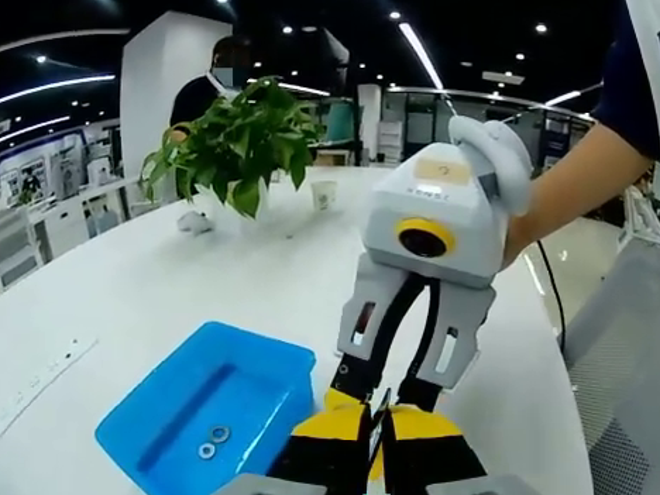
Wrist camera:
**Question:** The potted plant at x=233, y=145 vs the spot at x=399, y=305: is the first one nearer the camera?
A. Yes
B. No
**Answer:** B

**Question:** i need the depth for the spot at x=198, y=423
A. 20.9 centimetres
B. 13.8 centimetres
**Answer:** A

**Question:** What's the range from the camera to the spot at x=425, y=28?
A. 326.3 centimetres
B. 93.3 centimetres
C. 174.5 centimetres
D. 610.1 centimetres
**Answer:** A

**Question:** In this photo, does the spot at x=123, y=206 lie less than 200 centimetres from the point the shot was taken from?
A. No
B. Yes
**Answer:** A

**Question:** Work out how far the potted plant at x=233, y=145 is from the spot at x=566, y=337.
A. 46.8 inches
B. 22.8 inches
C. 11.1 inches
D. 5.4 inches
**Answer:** B

